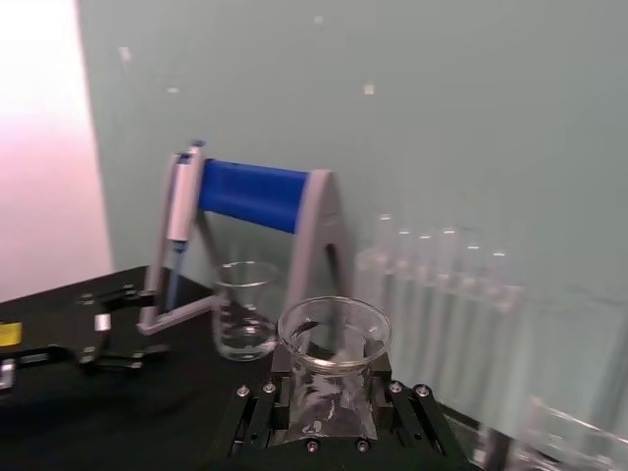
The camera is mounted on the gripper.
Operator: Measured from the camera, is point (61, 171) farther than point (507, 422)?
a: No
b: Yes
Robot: b
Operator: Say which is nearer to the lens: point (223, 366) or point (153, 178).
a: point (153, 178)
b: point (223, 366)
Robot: b
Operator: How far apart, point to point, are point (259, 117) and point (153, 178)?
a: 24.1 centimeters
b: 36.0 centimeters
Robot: b
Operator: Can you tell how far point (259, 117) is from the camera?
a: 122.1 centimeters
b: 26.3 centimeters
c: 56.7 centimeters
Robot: c
